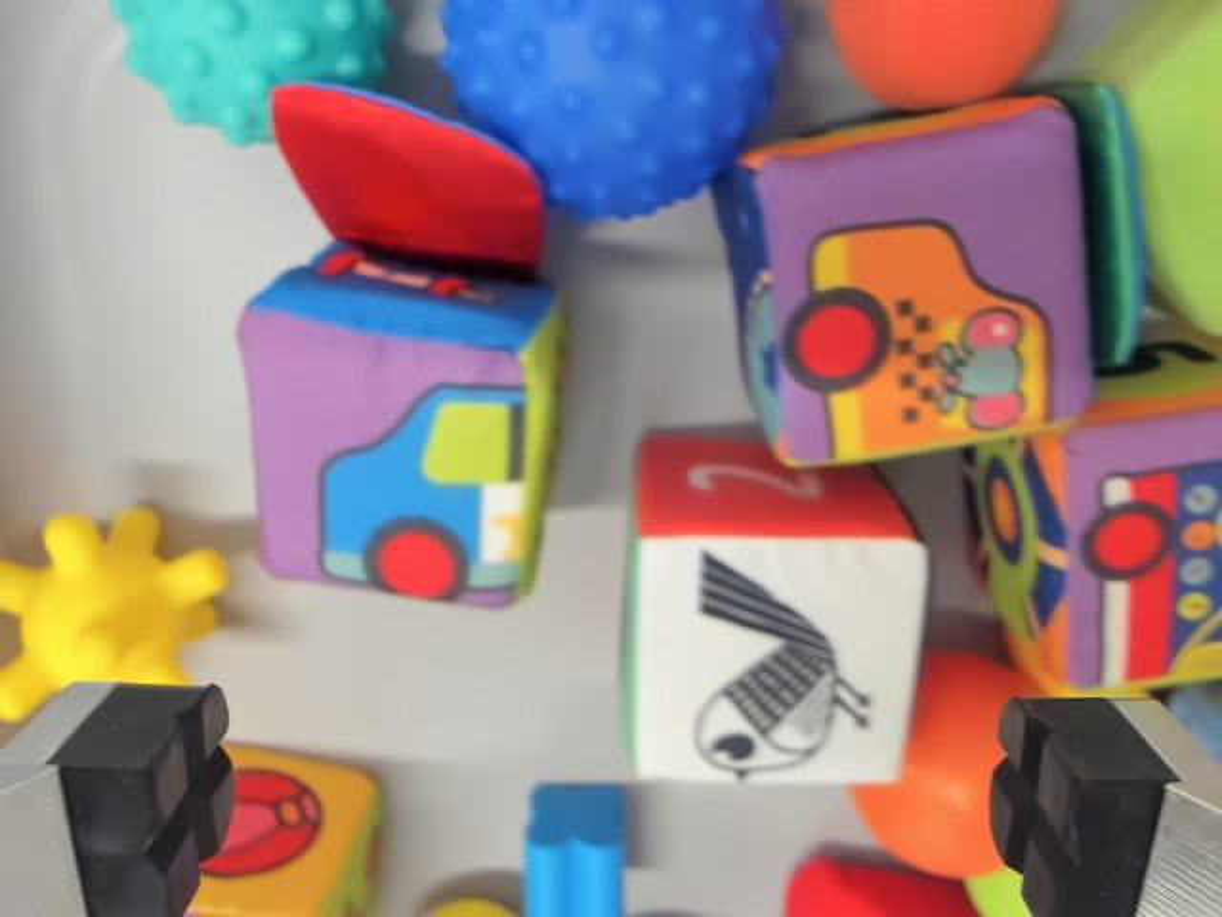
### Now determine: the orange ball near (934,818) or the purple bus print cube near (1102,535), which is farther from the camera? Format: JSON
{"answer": "orange ball"}

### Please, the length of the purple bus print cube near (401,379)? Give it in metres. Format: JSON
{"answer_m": 0.119}

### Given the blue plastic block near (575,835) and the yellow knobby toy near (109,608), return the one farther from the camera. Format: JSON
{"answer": "blue plastic block"}

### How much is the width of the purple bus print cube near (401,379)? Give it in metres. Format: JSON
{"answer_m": 0.078}

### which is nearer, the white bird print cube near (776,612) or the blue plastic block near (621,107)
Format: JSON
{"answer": "blue plastic block"}

